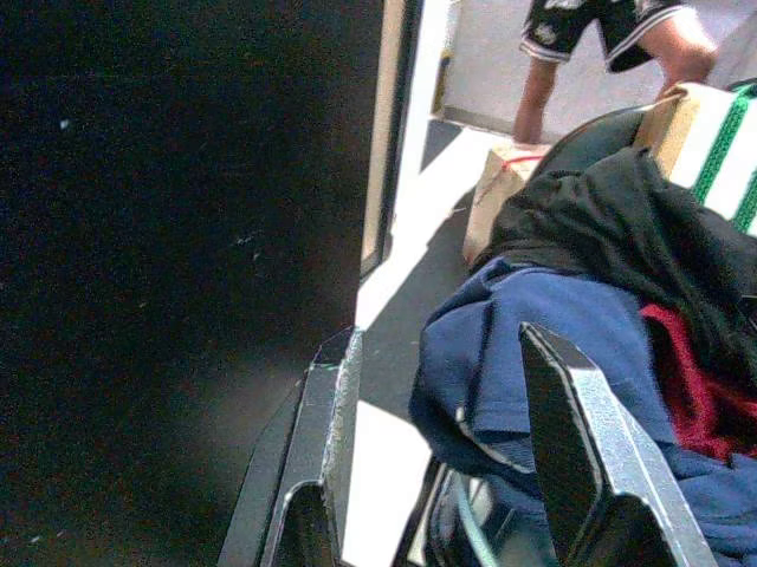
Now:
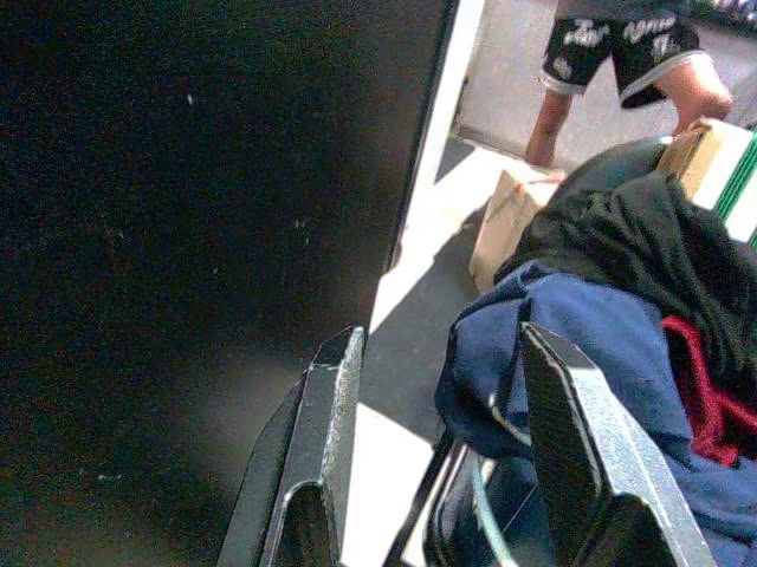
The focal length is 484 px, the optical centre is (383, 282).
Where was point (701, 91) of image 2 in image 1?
[686, 49]
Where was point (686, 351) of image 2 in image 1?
[669, 342]
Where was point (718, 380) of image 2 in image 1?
[707, 370]
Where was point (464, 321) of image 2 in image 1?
[432, 326]
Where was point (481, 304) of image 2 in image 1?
[448, 307]
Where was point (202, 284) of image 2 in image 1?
[130, 320]
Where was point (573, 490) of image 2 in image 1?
on the gripper
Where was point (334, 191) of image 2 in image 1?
[284, 199]
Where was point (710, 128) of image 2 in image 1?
[686, 93]
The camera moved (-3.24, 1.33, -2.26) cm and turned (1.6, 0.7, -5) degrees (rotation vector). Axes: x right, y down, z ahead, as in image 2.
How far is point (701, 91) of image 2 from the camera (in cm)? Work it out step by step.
In image 1: (686, 49)
Lens distortion: small
With the camera's turn undone = (686, 49) rotated by (-1.6, -0.7, 5) degrees = (692, 93)
Parallax in x = 692 − 701 = -9 px, too small to triangulate
Depth ≈ 108.5 cm
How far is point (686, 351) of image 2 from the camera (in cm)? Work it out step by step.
In image 1: (669, 342)
Lens distortion: small
With the camera's turn undone = (669, 342) rotated by (-1.6, -0.7, 5) degrees = (655, 380)
Parallax in x = 655 − 686 = -31 px
Pixels from centre = 655 − 383 = 272 px
Depth = (focal length × move right − pixels from centre × move ahead) ÷ parallax = (484 × (-3.24) − 272 × (-2.26)) ÷ (-31) = (-1568.16 − (-614.72)) ÷ (-31) = -953.44 ÷ (-31) = 30.8 cm
